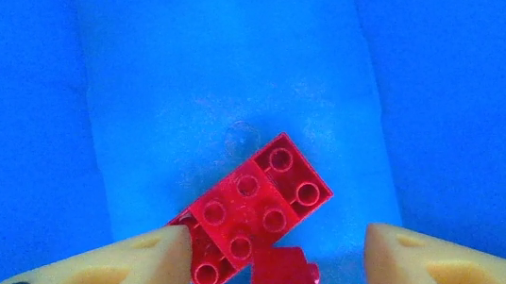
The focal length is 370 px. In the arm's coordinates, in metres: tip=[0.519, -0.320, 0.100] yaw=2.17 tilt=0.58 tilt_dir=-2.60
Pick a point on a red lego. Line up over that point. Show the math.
Red lego: pixel (245, 213)
Spot straight below the gripper: (271, 219)
Gap right in the image ≈ -0.009 m
Gap up in the image ≈ 0.001 m
Image right, in the arm's axes = (cos(yaw), sin(yaw)) = (cos(2.17), sin(2.17)) = (-0.564, 0.826)
Image up, in the arm's axes = (-sin(yaw), cos(yaw)) = (-0.826, -0.564)
Move = gap right × image right + gap up × image up = -0.009 × (-0.564, 0.826) + 0.001 × (-0.826, -0.564) = (0.004, -0.008) m
New position = tip + move = (0.519, -0.320) + (0.004, -0.008) = (0.523, -0.328) m
Distance to move = √(0.004² + (-0.008)²) = 0.009 m
Lined up before the move (within 0.02 m)? 0.009 < 0.02, so yes
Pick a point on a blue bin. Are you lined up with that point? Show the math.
Blue bin: pixel (158, 25)
Spot straight below the gripper: (271, 219)
Gap right in the image ≈ -0.050 m
Gap up in the image ≈ 0.080 m
Image right, in the arm's axes = (cos(yaw), sin(yaw)) = (cos(2.17), sin(2.17)) = (-0.564, 0.826)
Image up, in the arm's axes = (-sin(yaw), cos(yaw)) = (-0.826, -0.564)
Move = gap right × image right + gap up × image up = -0.050 × (-0.564, 0.826) + 0.080 × (-0.826, -0.564) = (-0.038, -0.086) m
New position = tip + move = (0.519, -0.320) + (-0.038, -0.086) = (0.481, -0.406) m
Distance to move = √((-0.038)² + (-0.086)²) = 0.094 m
Lined up (within 0.02 m)? 0.094 ≥ 0.02, so no
